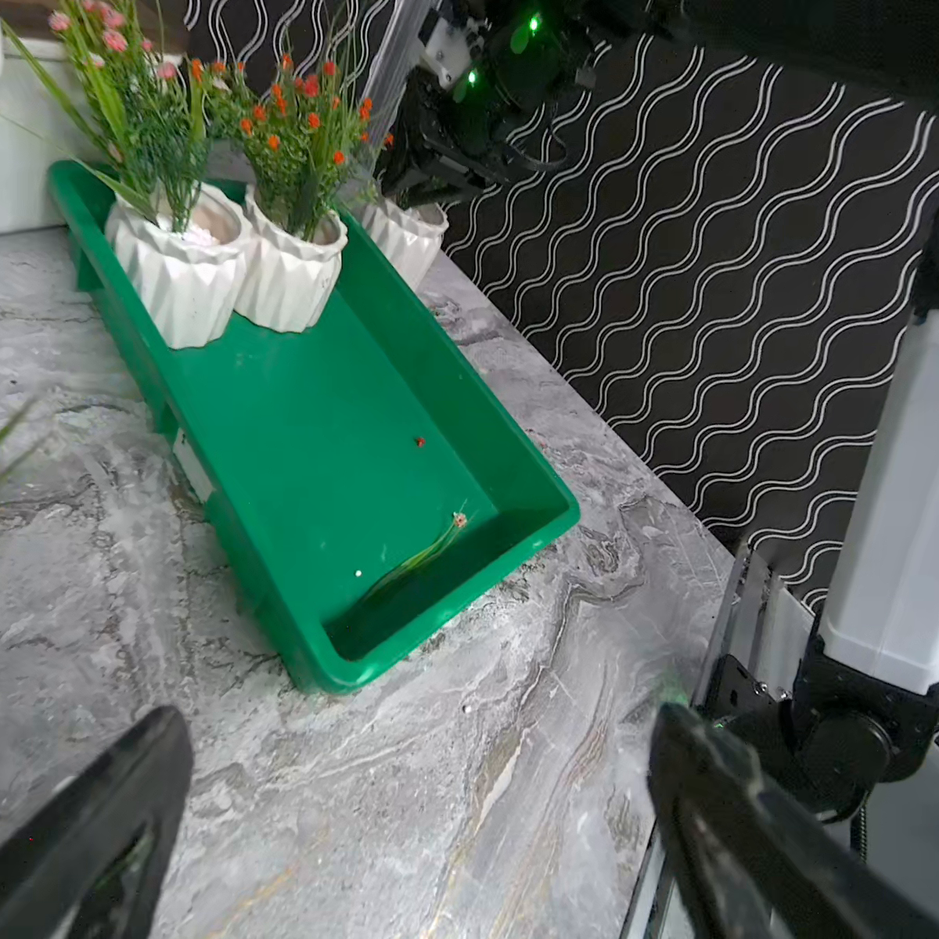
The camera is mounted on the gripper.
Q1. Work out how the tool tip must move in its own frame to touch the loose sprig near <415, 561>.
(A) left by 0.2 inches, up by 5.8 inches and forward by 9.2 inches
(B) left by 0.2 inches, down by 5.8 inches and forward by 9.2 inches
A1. B

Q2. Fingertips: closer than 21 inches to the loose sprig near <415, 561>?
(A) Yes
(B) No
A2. A

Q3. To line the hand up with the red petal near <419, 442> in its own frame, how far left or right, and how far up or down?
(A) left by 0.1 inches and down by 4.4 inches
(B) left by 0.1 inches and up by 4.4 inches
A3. A

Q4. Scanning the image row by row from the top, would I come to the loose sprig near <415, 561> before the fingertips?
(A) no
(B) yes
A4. B

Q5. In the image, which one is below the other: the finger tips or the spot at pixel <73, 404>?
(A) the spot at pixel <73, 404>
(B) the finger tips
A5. B

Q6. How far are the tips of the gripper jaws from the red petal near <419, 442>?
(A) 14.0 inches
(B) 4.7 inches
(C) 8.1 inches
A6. A

